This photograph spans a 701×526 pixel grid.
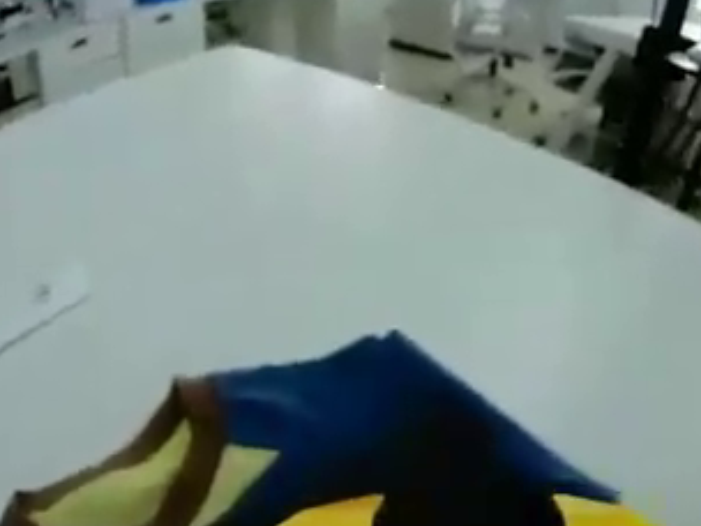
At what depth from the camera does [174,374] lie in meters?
0.256

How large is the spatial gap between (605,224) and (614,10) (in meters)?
2.310

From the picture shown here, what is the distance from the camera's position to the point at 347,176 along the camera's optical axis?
42.8 centimetres

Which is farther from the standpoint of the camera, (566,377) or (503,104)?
(503,104)

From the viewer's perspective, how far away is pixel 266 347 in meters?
0.271

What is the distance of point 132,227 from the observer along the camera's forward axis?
38.0cm

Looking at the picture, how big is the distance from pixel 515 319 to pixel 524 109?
2.682 meters

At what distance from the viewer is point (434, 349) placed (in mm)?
264

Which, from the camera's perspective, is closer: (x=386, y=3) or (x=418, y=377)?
(x=418, y=377)

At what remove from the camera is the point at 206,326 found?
0.935ft

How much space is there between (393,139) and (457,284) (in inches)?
9.31

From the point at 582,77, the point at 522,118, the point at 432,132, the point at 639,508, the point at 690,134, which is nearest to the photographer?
the point at 639,508

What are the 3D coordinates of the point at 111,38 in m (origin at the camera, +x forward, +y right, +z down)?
(1.779, -1.083, -0.956)

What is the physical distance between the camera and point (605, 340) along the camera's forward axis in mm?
261

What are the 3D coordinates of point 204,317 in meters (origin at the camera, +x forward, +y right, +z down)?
(0.292, -0.091, 0.031)

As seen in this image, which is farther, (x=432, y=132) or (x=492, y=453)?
(x=432, y=132)

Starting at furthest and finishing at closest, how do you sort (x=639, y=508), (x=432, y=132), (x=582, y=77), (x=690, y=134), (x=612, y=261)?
(x=582, y=77) → (x=690, y=134) → (x=432, y=132) → (x=612, y=261) → (x=639, y=508)

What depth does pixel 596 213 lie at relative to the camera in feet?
1.244

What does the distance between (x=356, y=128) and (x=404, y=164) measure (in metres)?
0.104

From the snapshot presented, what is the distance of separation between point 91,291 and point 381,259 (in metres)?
0.211

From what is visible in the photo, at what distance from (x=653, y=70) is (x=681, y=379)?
1.544ft

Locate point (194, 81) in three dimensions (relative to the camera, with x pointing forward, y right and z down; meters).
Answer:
(0.709, -0.256, -0.280)

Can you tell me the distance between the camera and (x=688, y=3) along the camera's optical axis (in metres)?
0.447
